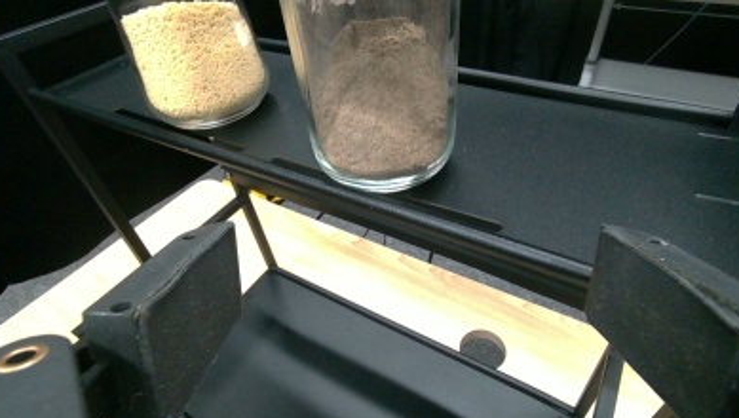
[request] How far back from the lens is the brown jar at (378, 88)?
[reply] Roughly 13.0 cm.
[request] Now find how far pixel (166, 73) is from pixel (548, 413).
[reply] About 40.4 cm apart.
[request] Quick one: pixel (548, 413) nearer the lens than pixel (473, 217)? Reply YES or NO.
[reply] NO
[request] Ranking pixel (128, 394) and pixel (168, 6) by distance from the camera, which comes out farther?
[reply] I'd go with pixel (168, 6).
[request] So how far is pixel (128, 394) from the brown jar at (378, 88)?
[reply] Roughly 10.2 cm in a straight line.
